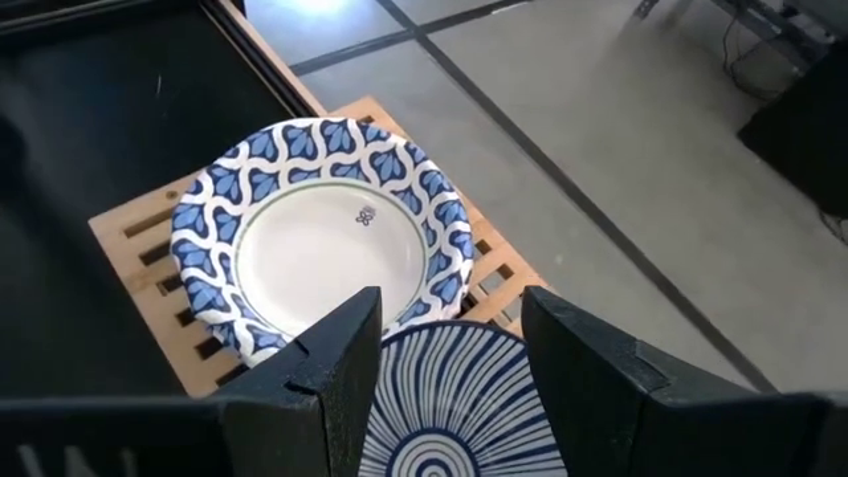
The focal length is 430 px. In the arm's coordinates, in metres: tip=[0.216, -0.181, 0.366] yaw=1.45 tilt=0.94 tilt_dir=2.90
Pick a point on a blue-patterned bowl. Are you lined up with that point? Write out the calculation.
Blue-patterned bowl: pixel (322, 213)
Where the gripper would land if lowered vertically: (411, 392)
Offset right in the image ≈ -0.059 m
Offset up in the image ≈ 0.152 m
Image right, in the arm's axes = (cos(yaw), sin(yaw)) = (cos(1.45), sin(1.45)) = (0.121, 0.993)
Image up, in the arm's axes = (-sin(yaw), cos(yaw)) = (-0.993, 0.121)
Move = offset right × image right + offset up × image up = -0.059 × (0.121, 0.993) + 0.152 × (-0.993, 0.121) = (-0.158, -0.040) m
Target = tip + move = (0.216, -0.181) + (-0.158, -0.040) = (0.058, -0.221) m
Length of the move = √((-0.158)² + (-0.040)²) = 0.163 m
Lined up (within 0.02 m)? 0.163 ≥ 0.02, so no
